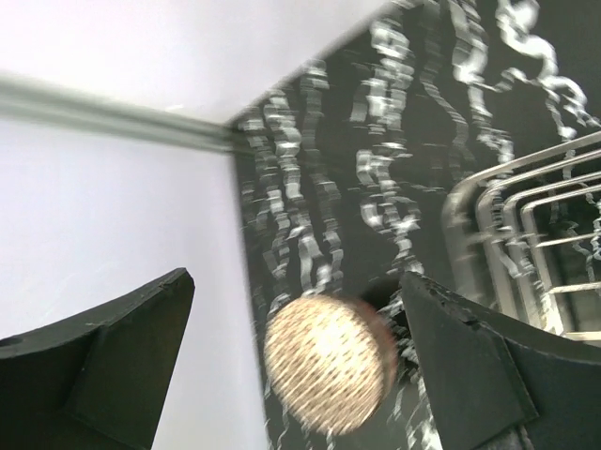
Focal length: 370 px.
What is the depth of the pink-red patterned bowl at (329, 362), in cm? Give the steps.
True span: about 11.3 cm
Edge pixels: (280, 309), (377, 405)
Span in pixels = sqrt((377 - 280)^2 + (405 - 309)^2) = 136 px
Depth = focal length * true span / span in pixels = 370 * 11.3 / 136 = 30.7 cm
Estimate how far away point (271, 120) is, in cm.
46.9
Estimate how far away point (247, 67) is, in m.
0.415
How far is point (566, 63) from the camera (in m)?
0.253
